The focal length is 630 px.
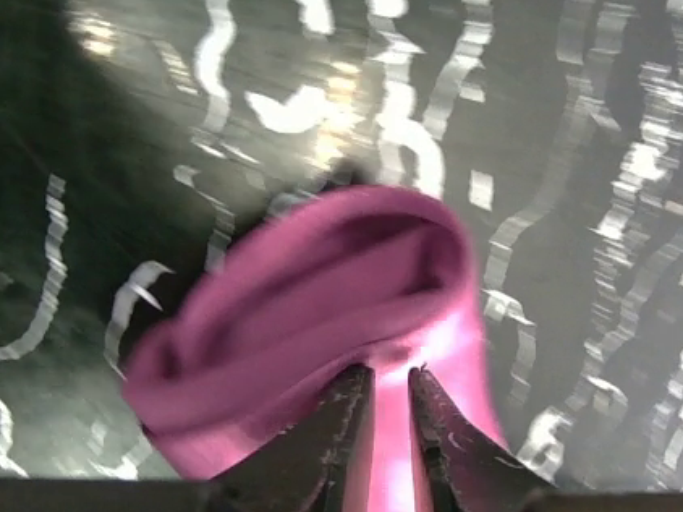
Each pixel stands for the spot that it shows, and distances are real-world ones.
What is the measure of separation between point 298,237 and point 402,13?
52 mm

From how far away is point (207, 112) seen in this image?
124 millimetres

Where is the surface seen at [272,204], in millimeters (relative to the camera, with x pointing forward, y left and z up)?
(139, 15, 11)

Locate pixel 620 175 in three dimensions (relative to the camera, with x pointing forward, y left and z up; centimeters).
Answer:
(19.8, -9.0, 2.6)

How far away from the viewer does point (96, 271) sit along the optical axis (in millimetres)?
126

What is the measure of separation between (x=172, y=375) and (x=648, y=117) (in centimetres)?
16.0

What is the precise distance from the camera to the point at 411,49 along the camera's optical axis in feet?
0.46

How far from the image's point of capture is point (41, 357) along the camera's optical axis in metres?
0.13

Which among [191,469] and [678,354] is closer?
[191,469]

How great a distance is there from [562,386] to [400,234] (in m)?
0.12

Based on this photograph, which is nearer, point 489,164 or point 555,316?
point 489,164

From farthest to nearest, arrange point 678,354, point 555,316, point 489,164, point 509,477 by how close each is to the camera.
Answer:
1. point 678,354
2. point 555,316
3. point 489,164
4. point 509,477

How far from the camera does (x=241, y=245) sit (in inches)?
5.44

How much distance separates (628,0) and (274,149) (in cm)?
10.8

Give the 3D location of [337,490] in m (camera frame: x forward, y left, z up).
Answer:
(0.078, 0.001, -0.030)

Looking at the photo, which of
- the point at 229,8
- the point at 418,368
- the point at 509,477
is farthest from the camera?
the point at 418,368

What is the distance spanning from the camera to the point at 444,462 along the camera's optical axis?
85 mm

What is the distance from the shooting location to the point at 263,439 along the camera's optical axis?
5.29 inches

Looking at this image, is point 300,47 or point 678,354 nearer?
point 300,47

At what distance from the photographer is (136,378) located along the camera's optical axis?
13.5 centimetres

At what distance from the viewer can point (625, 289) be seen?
0.748ft

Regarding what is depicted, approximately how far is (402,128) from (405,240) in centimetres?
2.6

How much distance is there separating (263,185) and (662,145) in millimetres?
142
